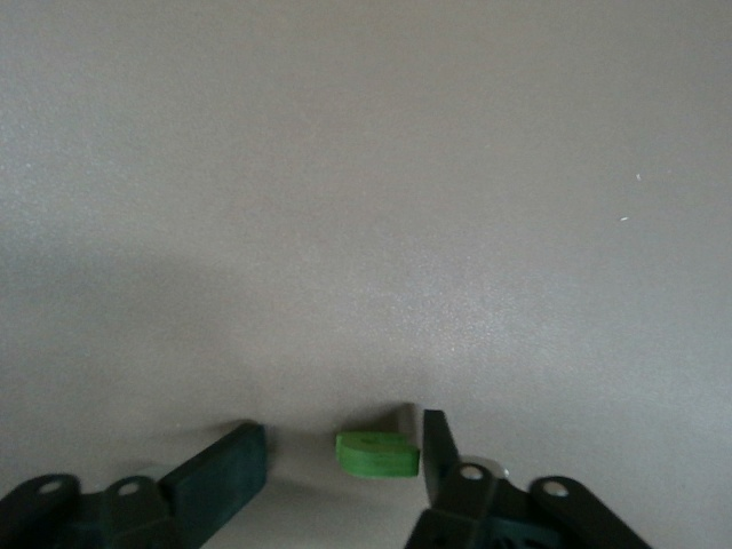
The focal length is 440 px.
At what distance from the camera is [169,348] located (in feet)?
0.45

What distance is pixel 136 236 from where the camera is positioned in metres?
0.14

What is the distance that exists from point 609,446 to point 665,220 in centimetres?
9.7

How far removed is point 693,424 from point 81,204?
0.806ft

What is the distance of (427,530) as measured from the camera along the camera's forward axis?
86 millimetres

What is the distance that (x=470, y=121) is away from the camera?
0.17 meters

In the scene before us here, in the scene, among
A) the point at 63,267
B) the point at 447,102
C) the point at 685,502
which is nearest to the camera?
the point at 63,267

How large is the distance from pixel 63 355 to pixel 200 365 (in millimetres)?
38

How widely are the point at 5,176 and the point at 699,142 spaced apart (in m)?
0.26

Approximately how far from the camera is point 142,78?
0.14 metres

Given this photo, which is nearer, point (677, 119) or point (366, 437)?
point (366, 437)

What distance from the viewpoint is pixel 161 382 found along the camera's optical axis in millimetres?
135

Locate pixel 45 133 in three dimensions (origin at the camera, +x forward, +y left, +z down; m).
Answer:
(0.130, 0.096, -0.043)

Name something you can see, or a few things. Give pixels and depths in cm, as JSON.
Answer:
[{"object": "small green letter", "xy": [376, 453], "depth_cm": 13.1}]

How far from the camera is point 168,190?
138 millimetres

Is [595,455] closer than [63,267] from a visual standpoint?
No

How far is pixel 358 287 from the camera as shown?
0.499 feet

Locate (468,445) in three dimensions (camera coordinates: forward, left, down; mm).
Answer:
(160, -36, 60)
